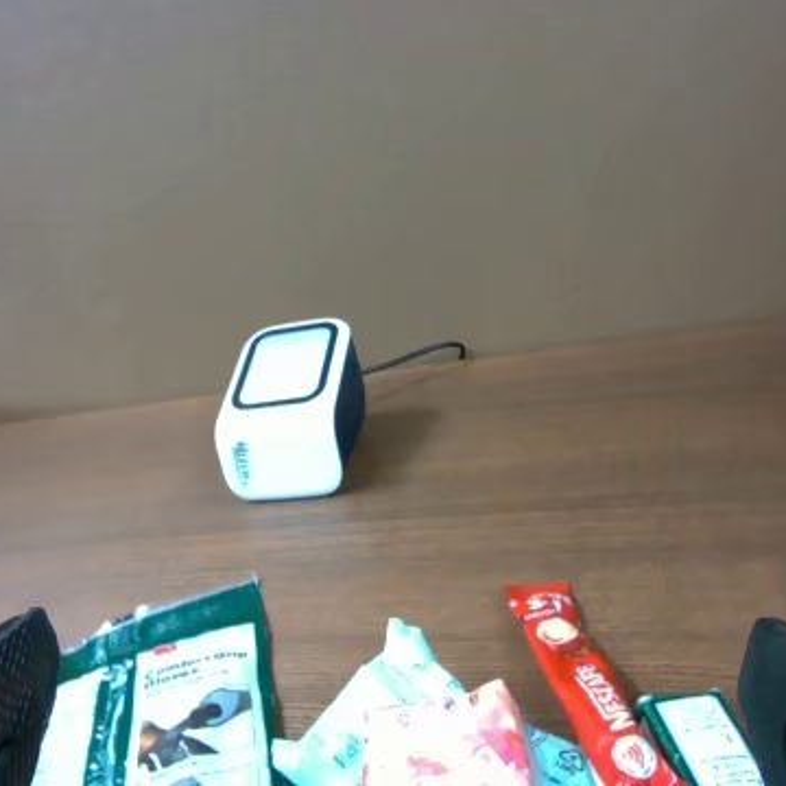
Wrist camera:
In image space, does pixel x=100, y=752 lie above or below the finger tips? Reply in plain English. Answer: In the photo, pixel x=100, y=752 is below the finger tips.
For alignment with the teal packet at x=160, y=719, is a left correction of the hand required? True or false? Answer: True.
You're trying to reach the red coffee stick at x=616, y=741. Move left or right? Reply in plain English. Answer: Right, judging by the image.
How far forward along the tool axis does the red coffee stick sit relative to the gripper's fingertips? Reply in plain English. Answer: It's 9.8 centimeters.
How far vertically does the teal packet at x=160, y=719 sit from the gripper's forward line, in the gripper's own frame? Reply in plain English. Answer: Nudge it 19.6 centimeters down.
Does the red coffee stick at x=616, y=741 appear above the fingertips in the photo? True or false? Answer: False.
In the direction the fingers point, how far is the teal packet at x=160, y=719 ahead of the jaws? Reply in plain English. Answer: Still 15.5 centimeters.
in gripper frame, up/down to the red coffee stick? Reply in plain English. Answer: 13.8 centimeters down in the tool frame.
